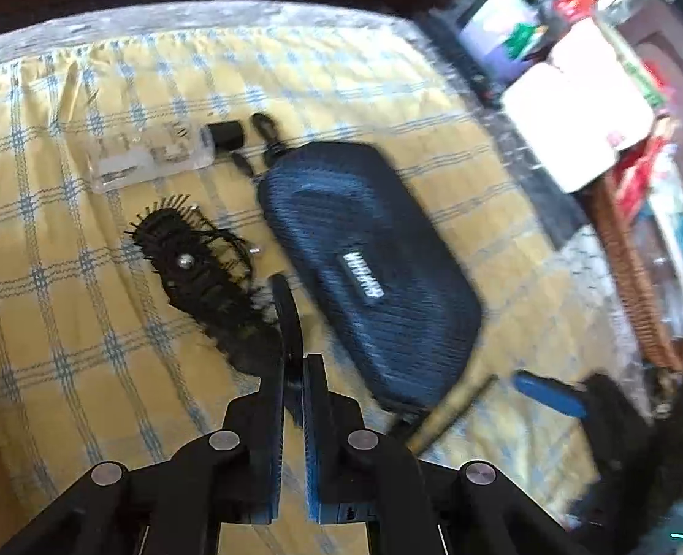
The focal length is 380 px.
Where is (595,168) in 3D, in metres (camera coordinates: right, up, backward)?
(0.339, 0.138, -0.400)

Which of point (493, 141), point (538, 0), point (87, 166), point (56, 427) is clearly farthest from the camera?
point (538, 0)

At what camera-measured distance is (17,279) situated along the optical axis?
0.446 feet

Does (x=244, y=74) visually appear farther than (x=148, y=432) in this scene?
Yes

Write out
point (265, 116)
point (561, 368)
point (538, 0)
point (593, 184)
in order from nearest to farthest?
point (265, 116)
point (561, 368)
point (593, 184)
point (538, 0)

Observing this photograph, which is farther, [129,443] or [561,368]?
[561,368]

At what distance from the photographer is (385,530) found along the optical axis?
0.162ft

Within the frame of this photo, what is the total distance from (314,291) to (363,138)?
0.487ft

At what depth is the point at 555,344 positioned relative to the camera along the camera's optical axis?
317 mm

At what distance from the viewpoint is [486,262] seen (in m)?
0.30

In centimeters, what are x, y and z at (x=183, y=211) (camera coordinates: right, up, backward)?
(-8.7, 3.7, -19.5)

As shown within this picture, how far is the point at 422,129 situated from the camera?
333 mm

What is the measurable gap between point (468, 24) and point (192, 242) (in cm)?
58.2

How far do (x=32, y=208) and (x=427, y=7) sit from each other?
1357mm

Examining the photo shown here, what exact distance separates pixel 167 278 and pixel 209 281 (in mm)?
21

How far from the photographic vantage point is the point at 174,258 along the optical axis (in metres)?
0.18

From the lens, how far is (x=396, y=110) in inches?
12.84

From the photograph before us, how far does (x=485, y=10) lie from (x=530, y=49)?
93 millimetres

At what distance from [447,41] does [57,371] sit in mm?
563

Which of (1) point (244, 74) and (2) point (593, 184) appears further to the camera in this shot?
(2) point (593, 184)

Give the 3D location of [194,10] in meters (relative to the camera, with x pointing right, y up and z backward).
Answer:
(-0.129, 0.251, -0.269)

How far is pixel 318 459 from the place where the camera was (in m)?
0.07

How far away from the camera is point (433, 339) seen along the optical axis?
184mm
